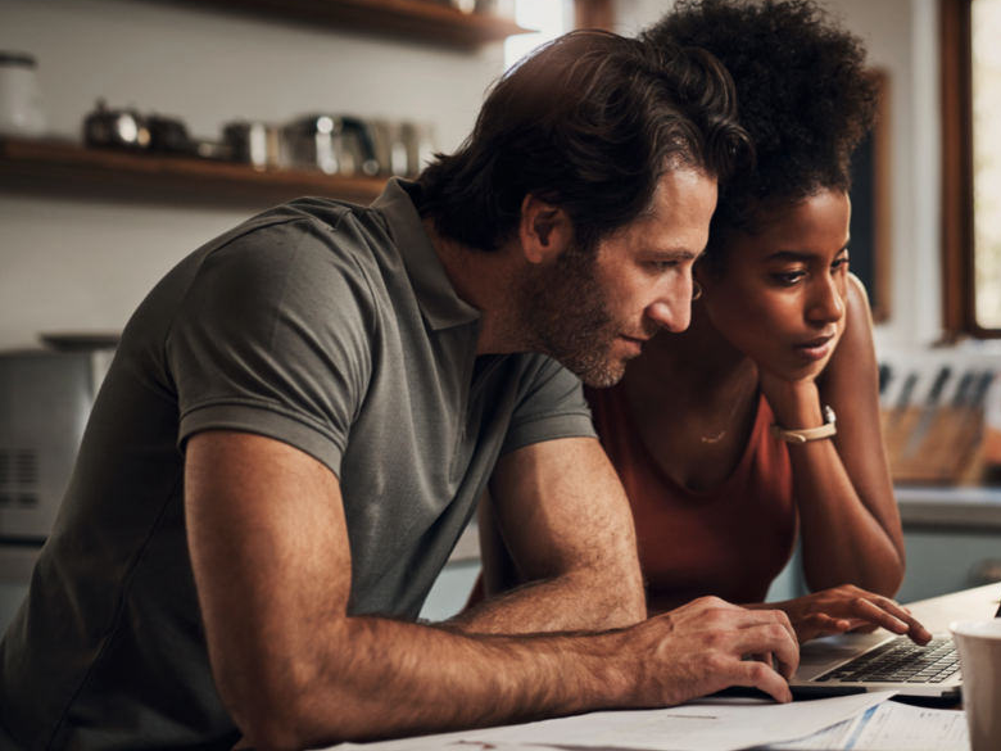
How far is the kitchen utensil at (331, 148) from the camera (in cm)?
291.8
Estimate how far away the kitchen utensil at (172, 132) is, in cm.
263.9
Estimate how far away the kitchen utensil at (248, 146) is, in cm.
279.3
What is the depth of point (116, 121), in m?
2.566
